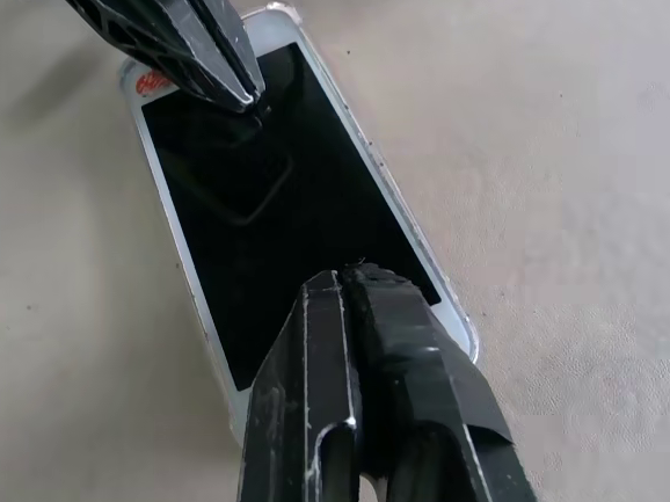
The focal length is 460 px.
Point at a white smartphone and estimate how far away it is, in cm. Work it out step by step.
Location: (293, 204)
Edges: (178, 249), (390, 176)
Size in the image = √((390 − 178)² + (249 − 176)²) = 224 px
True size ≈ 5.9 cm
Depth = focal length × true size ÷ size in the image = 460 × 5.9 ÷ 224 = 12.1 cm
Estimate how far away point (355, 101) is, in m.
0.130
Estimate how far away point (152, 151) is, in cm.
13.3
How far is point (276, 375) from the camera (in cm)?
6.4
